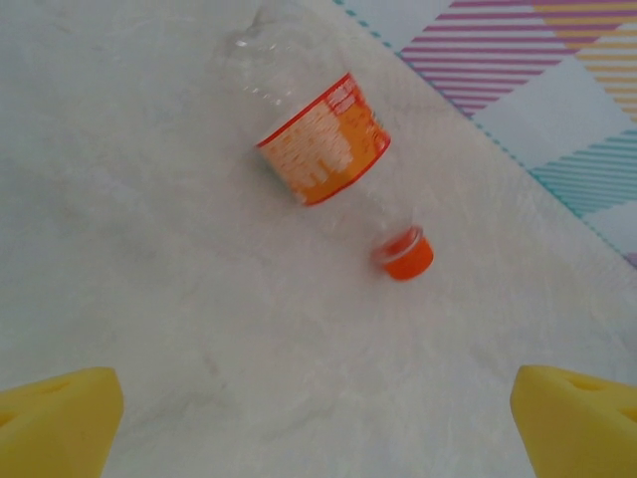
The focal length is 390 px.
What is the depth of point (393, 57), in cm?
29.4
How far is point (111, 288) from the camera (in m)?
0.166
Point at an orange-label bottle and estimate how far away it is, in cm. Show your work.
Pixel: (334, 139)
Edge pixels: (283, 181), (372, 111)
Span in pixels = sqrt((372 - 283)**2 + (181 - 111)**2) = 113 px
True span ~ 5.5 cm
Depth = focal length * true span / span in pixels = 390 * 5.5 / 113 = 19.0 cm
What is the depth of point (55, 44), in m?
0.177
